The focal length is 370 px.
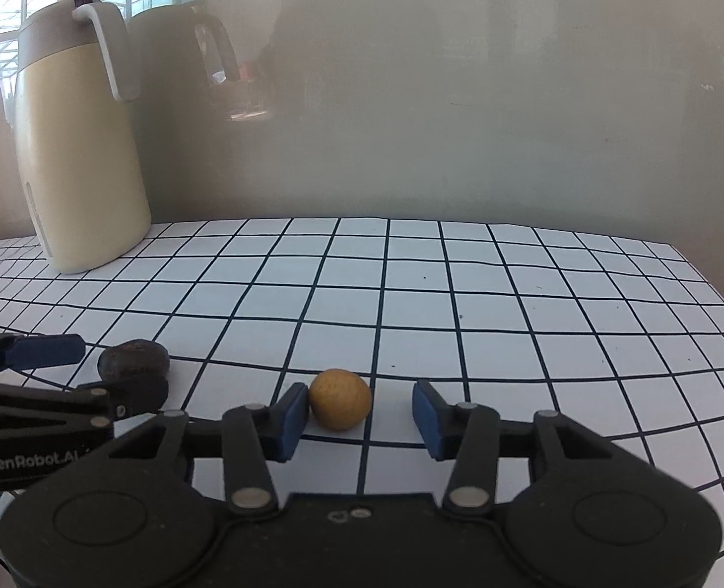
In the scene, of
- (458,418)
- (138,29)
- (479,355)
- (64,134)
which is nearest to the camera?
(458,418)

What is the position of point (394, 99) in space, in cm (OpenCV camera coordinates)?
(3.0, -18.2, 31.3)

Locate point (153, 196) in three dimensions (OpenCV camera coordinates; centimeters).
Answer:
(-25.2, -11.9, 38.7)

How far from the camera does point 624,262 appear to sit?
0.274 meters

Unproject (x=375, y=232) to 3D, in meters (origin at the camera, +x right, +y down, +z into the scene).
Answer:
(0.012, -0.053, 0.320)

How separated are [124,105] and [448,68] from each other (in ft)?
1.016

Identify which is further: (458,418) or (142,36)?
(142,36)

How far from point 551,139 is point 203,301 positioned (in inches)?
13.56

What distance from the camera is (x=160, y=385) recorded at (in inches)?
6.22

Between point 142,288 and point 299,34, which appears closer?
point 142,288

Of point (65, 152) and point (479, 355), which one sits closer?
point (479, 355)

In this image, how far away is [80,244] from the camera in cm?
27.2

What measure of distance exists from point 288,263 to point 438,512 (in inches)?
9.60

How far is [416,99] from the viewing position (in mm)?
311

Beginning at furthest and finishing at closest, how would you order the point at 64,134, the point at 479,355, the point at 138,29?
the point at 138,29
the point at 64,134
the point at 479,355

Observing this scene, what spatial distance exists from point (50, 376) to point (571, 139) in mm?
484

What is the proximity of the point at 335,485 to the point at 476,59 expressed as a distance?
348 millimetres

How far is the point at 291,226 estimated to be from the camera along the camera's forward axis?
0.338 metres

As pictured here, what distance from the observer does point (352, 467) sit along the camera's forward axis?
0.141 m

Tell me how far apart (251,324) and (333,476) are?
11.5cm

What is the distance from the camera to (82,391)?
0.347ft

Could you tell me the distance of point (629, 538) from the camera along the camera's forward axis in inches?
1.45

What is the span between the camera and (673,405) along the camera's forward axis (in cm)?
14.6
